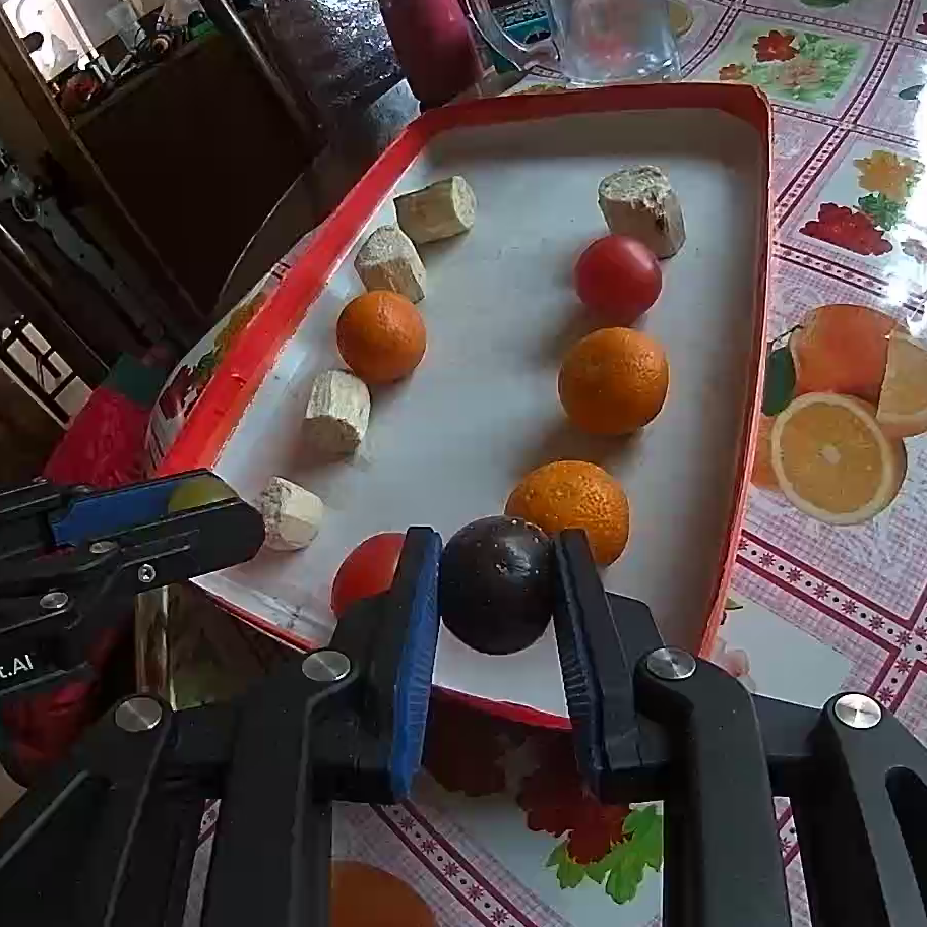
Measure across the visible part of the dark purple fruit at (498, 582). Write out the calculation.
Physical span: about 2.7 cm
Edges: (498, 515), (498, 655)
Span in the image = 655 - 515 = 140 px
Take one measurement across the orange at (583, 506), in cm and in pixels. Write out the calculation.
Physical span: about 3.3 cm
Edges: (525, 475), (630, 532)
Span in the image = sqrt((630 - 525)^2 + (532 - 475)^2) = 119 px
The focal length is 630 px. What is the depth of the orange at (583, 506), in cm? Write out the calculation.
Distance from the camera = focal length * physical span / span in the image = 630 * 3.3 / 119 = 17.5 cm
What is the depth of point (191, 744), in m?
0.065
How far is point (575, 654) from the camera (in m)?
0.086
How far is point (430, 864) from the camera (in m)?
0.133
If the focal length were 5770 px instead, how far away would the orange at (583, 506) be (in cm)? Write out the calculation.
Distance from the camera = focal length * physical span / span in the image = 5770 * 3.3 / 119 = 160.0 cm
